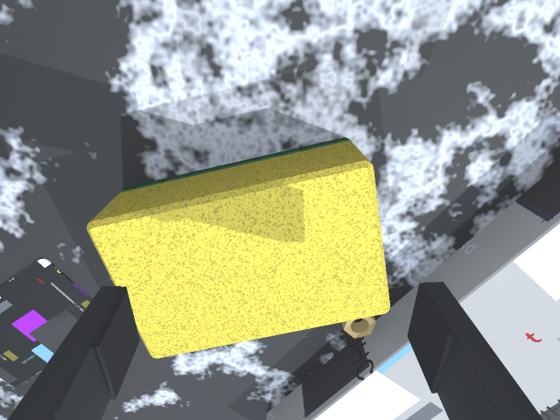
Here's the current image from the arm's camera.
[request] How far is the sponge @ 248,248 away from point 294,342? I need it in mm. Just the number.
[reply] 99
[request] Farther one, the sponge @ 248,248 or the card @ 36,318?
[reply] card
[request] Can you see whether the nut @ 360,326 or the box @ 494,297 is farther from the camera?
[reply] nut
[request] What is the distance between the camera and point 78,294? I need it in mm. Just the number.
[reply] 194
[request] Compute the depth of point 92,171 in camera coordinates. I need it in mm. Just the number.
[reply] 167
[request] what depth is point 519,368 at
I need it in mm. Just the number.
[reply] 190
